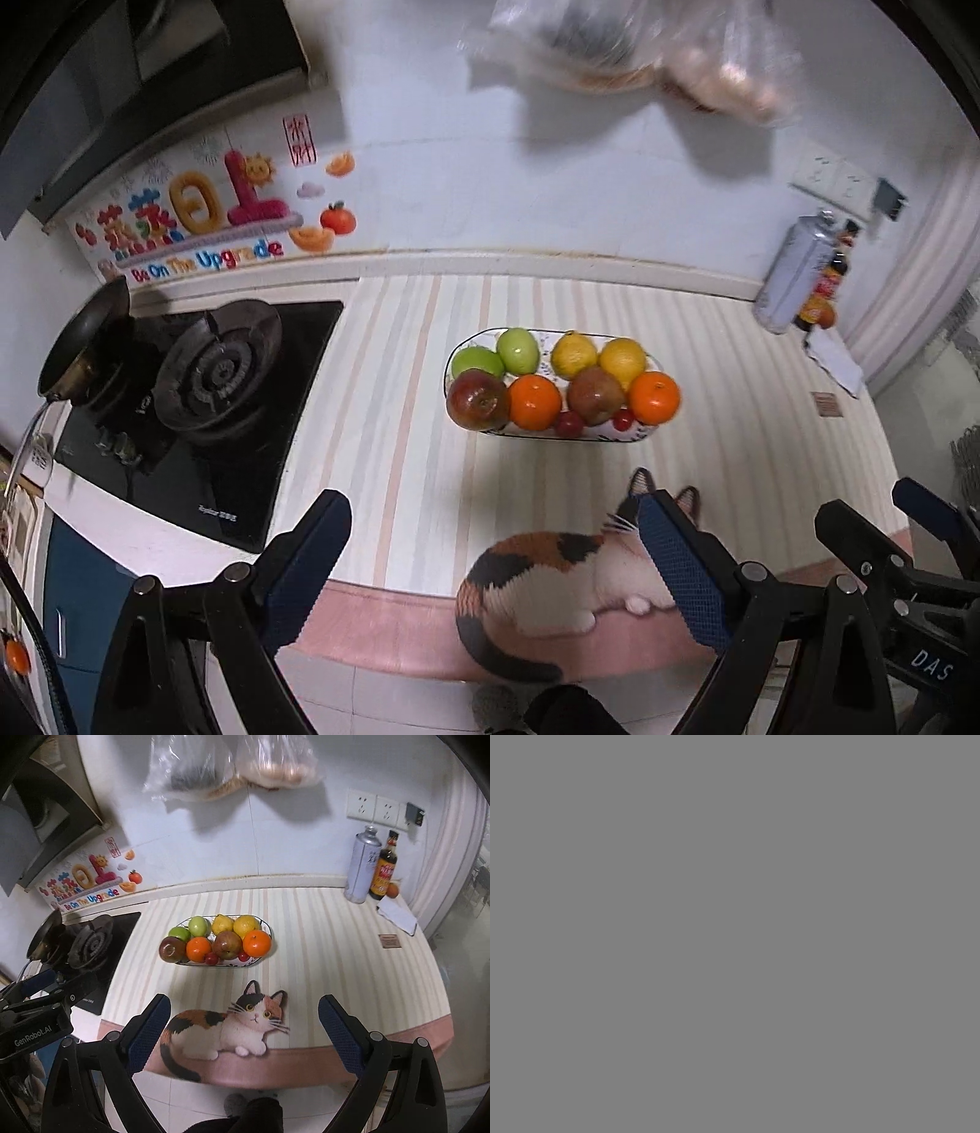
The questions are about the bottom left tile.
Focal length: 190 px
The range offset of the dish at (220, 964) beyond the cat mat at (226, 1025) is 6.8 centimeters.
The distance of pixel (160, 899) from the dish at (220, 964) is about 41.0 centimeters.
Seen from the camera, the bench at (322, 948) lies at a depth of 44.4 centimeters.
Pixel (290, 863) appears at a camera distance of 53.8 centimeters.
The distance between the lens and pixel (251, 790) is 36.0 centimeters.
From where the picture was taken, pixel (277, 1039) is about 33.5 centimeters away.
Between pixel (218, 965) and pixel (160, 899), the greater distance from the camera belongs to pixel (160, 899).
